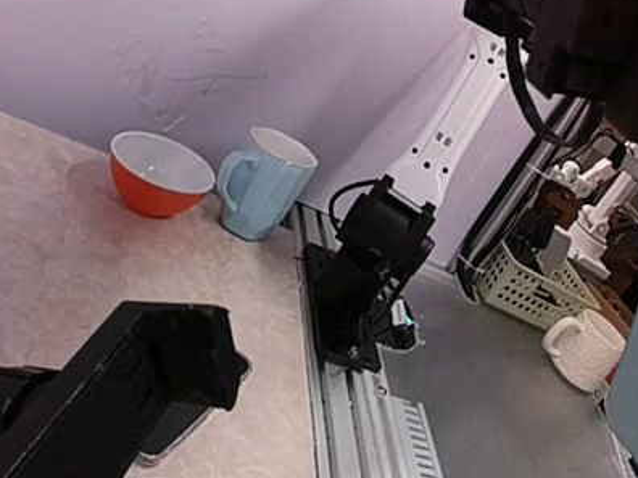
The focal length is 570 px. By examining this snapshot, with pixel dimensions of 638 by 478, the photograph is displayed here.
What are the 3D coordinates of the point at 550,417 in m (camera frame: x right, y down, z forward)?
(0.298, 0.222, 0.660)

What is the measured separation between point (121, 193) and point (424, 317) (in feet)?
1.286

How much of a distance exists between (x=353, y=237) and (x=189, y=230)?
7.05 inches

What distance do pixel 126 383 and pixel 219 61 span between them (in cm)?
63.2

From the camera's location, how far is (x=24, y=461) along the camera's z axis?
7.9cm

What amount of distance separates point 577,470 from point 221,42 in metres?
0.672

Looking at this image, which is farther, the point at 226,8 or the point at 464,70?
the point at 226,8

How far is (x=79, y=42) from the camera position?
25.40 inches

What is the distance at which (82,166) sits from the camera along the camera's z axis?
0.594 m

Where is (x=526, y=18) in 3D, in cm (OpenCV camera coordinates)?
(9.4, -9.7, 23.0)

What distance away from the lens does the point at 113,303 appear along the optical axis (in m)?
0.447

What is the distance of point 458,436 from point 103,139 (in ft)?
1.868

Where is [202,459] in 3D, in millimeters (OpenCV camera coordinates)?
(-77, 151, 364)

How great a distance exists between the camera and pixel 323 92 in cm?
71.9

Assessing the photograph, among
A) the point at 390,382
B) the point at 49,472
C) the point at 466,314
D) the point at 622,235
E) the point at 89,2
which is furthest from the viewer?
the point at 622,235

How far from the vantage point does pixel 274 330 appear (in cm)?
53.1

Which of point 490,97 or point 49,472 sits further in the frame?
point 490,97

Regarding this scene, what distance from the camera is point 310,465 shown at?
1.348 ft

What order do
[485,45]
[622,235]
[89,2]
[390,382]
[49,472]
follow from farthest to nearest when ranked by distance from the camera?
[622,235] → [89,2] → [390,382] → [485,45] → [49,472]

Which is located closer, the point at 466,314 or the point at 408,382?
the point at 408,382

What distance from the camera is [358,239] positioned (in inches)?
21.39

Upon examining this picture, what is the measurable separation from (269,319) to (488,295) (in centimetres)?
41.6

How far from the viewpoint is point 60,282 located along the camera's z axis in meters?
0.430
